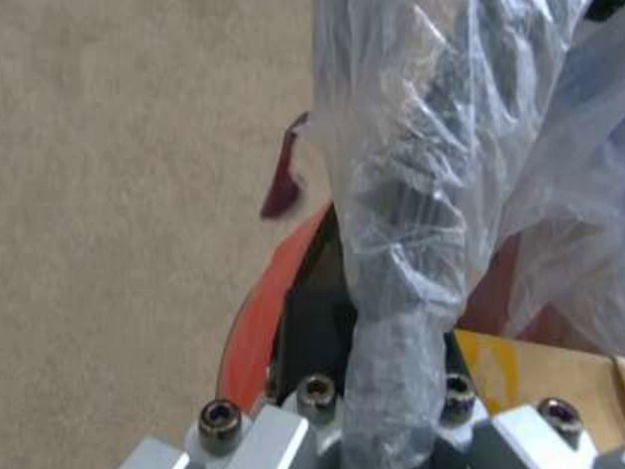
Prompt: Determine the additional camera distance of the spot at pixel column 81, row 199 over the spot at pixel column 378, row 408. Use millimetres.
Response: I'd say 492 mm.

Prompt: Checking: how far is the spot at pixel column 131, row 71 from my camera right now? Use millimetres.
Response: Depth: 720 mm.

Prompt: What's the depth to the spot at pixel column 457, row 166? Use millimetres.
Response: Approximately 90 mm.

Prompt: How far back from the lens is the spot at pixel column 47, row 302? Use millimetres.
Response: Maybe 500 mm.

Prompt: Depth estimate for the spot at pixel column 151, row 245, please. Use millimetres.
Response: Looks like 575 mm.

